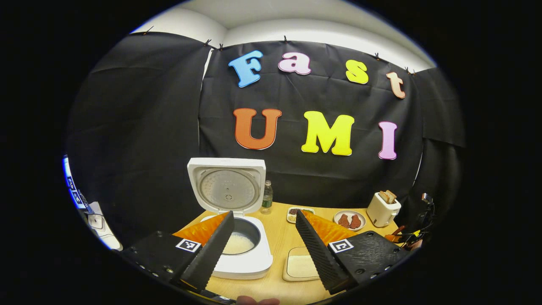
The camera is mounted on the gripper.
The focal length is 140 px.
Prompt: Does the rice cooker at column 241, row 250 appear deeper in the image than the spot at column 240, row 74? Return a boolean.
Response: false

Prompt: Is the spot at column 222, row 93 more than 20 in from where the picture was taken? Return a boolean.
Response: true

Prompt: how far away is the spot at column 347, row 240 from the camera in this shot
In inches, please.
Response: approx. 2.5 in

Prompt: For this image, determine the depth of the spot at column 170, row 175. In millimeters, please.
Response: approx. 686 mm

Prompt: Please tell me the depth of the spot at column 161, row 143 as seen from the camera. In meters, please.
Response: approx. 0.612 m

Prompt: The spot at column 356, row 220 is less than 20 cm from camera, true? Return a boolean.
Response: false

